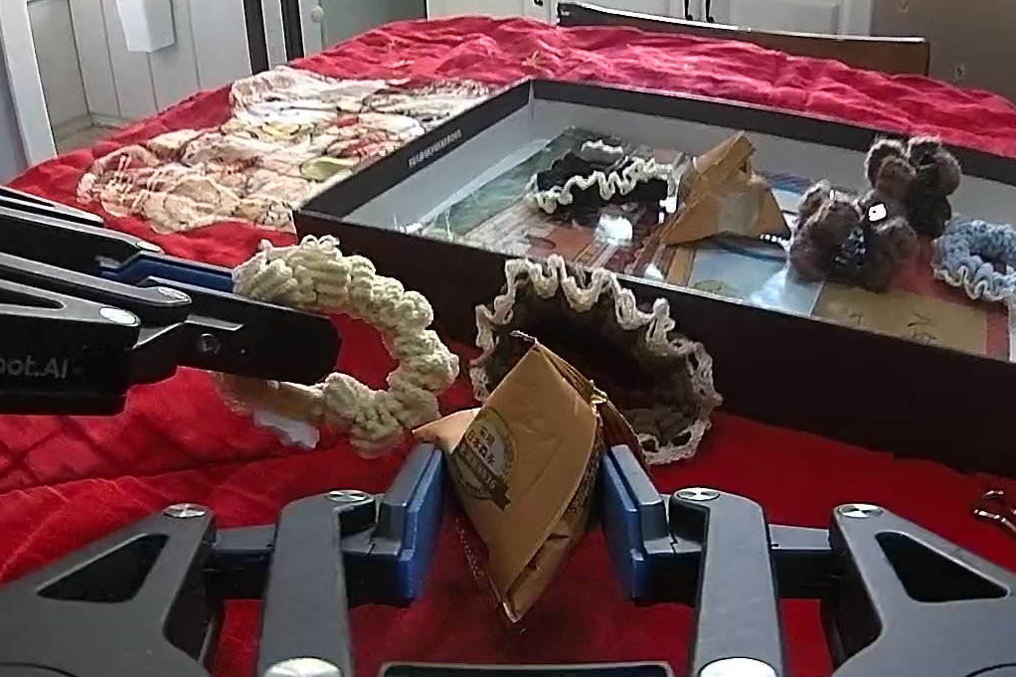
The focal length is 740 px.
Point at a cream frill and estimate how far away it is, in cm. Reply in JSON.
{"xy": [598, 344], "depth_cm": 22.6}
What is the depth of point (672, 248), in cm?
32.4
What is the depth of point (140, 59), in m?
2.86
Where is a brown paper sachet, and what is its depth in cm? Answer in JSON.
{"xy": [529, 463], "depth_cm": 13.1}
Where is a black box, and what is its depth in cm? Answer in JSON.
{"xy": [877, 384], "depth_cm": 20.4}
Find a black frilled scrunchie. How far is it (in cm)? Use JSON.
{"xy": [598, 180], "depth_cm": 33.2}
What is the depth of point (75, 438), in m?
0.22
